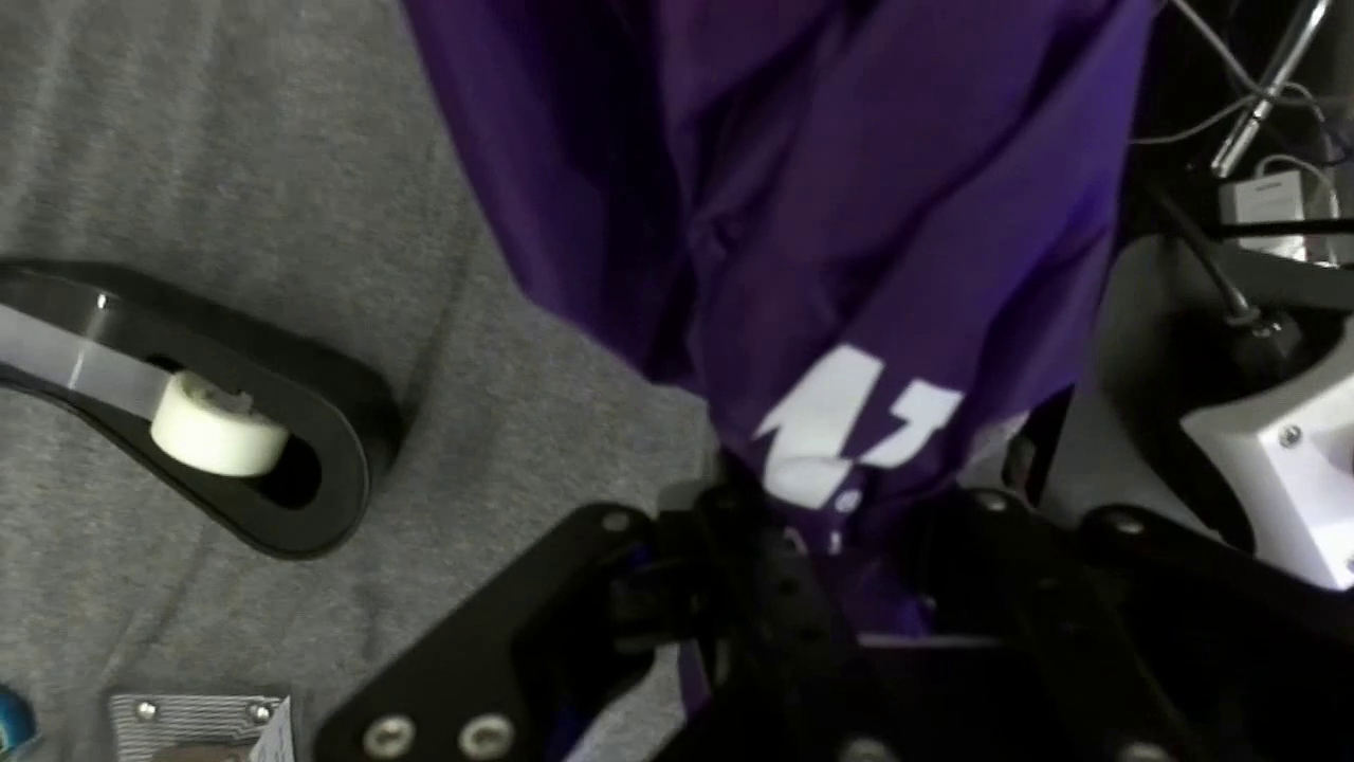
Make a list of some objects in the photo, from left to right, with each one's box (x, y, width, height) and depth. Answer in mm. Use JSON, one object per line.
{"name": "black tape dispenser", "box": [0, 261, 402, 297], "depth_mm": 283}
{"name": "silver metal plate", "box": [108, 693, 174, 69], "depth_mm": 345}
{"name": "white plastic device", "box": [150, 371, 139, 106], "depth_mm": 267}
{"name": "silver metal rod", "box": [1210, 0, 121, 179], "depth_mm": 311}
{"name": "white power adapter", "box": [1220, 170, 89, 91], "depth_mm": 319}

